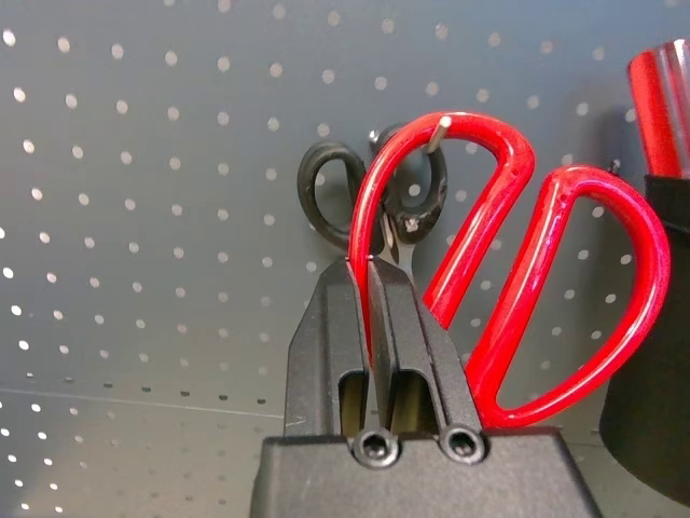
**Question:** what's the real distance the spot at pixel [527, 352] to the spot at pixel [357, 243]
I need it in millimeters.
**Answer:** 159 mm

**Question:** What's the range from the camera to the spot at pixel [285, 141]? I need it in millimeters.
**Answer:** 199 mm

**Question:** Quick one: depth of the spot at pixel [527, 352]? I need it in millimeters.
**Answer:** 239 mm

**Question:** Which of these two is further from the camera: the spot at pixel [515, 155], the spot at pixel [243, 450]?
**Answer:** The spot at pixel [243, 450]

